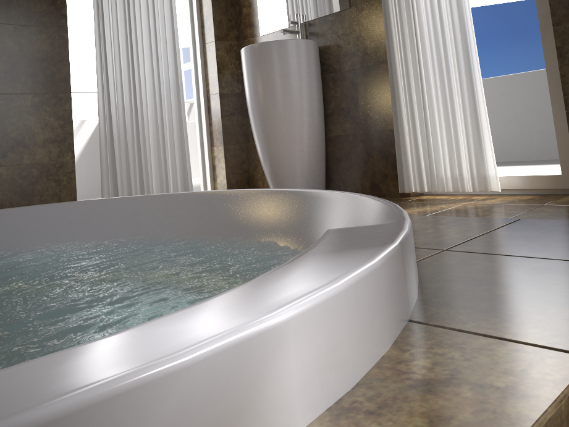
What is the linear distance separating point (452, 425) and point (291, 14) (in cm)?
307

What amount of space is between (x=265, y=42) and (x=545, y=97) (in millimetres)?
3043

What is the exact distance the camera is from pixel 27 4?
2617mm

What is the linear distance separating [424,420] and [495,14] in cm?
1730

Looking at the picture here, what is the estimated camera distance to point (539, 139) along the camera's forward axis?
4760 millimetres

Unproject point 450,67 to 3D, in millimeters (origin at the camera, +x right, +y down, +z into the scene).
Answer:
(796, -689, 2477)

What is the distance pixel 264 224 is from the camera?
4.98 ft

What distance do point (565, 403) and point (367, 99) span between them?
2.56 meters

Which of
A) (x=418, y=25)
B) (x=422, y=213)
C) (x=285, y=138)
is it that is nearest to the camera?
(x=422, y=213)

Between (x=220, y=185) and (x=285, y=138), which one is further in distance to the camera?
(x=220, y=185)

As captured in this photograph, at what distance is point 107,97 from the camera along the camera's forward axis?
9.50 feet

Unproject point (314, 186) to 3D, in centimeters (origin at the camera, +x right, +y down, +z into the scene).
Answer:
(17, -15, 305)

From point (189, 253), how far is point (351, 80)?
1853mm

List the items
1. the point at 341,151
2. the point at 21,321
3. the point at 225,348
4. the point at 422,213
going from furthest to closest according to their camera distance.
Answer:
1. the point at 341,151
2. the point at 422,213
3. the point at 21,321
4. the point at 225,348

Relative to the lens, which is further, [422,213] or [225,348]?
[422,213]

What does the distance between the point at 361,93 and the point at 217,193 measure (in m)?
1.49

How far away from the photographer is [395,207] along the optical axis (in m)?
0.94

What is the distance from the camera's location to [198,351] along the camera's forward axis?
37cm

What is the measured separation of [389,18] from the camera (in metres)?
2.64

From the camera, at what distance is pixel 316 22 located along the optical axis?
10.0 ft

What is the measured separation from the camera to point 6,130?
261 cm

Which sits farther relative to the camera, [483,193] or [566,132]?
[483,193]

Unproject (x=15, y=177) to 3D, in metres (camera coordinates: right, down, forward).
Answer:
(-1.33, -0.18, 2.67)
